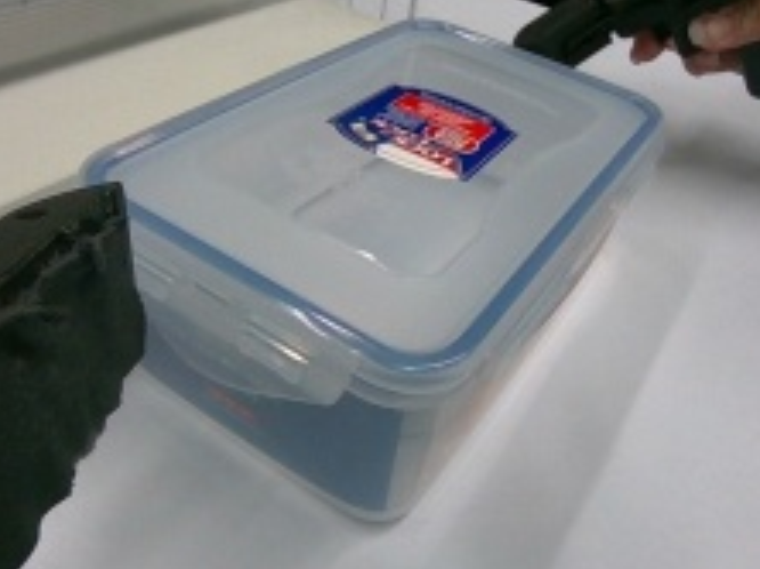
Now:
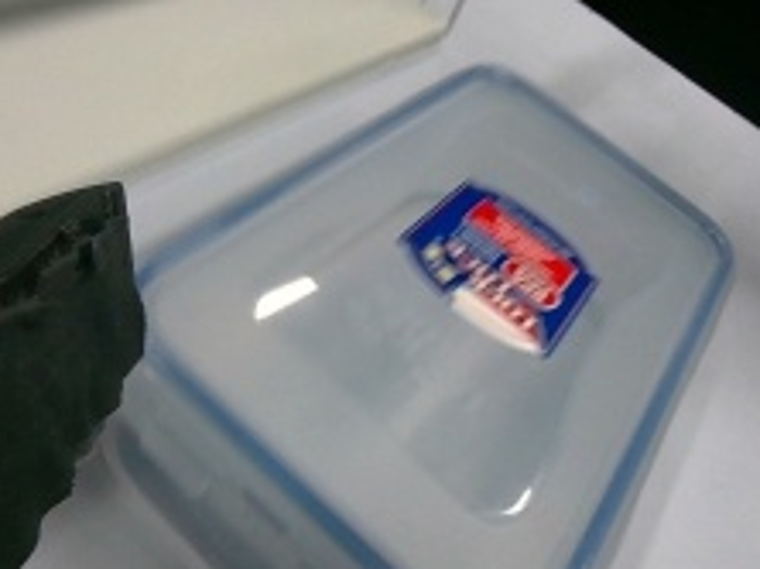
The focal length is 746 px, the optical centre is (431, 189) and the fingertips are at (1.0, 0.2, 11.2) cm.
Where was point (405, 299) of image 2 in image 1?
[333, 154]
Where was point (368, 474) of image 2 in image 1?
[297, 254]
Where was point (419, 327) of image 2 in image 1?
[345, 169]
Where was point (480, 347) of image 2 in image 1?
[404, 177]
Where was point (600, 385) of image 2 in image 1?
[521, 197]
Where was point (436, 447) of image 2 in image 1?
[362, 237]
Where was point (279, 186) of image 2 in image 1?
[224, 104]
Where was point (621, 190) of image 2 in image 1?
[544, 81]
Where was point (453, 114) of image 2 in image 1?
[384, 50]
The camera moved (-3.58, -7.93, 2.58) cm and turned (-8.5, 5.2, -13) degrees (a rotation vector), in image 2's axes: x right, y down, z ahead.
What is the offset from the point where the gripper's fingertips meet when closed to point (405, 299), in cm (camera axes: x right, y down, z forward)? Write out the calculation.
Same point in image 1: (333, 154)
Lens distortion: small
With the camera's turn undone = (333, 154) rotated by (8.5, -5.2, 13) degrees = (284, 11)
Disparity in y = 11 - 299 = -288 px
Pixels from centre = 11 - 189 = -178 px
Depth = (focal length * move down - pixels from centre * move ahead) / disparity = (746 * (-7.93) - (-178) * 2.58) / (-288) = (-5915.78 - (-459.24)) / (-288) = -5456.54 / (-288) = 18.9 cm
Right of the camera = (x - centre x) * depth / focal length = (405 - 431) * 18.9 / 746 = -0.7 cm
Down from the camera = (y - centre y) * depth / focal length = (299 - 189) * 18.9 / 746 = 2.8 cm
From the fingertips = (right, down, depth) - fingertips = (-0.7, 2.8, 18.9) - (1.0, 0.2, 11.2) = (-1.7, 2.6, 7.7) cm
Between the fingers? no
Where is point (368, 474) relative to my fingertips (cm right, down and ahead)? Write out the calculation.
Same point in image 1: (297, 254)
Lens distortion: small
With the camera's turn undone = (297, 254) rotated by (8.5, -5.2, 13) degrees = (227, 104)
Disparity in y = 104 - 474 = -370 px
Pixels from centre = 104 - 189 = -85 px
Depth = (focal length * move down - pixels from centre * move ahead) / disparity = (746 * (-7.93) - (-85) * 2.58) / (-370) = (-5915.78 - (-219.3)) / (-370) = -5696.48 / (-370) = 15.4 cm
Right of the camera = (x - centre x) * depth / focal length = (368 - 431) * 15.4 / 746 = -1.3 cm
Down from the camera = (y - centre y) * depth / focal length = (474 - 189) * 15.4 / 746 = 5.9 cm
From the fingertips = (right, down, depth) - fingertips = (-1.3, 5.9, 15.4) - (1.0, 0.2, 11.2) = (-2.3, 5.7, 4.2) cm
Between the fingers? no
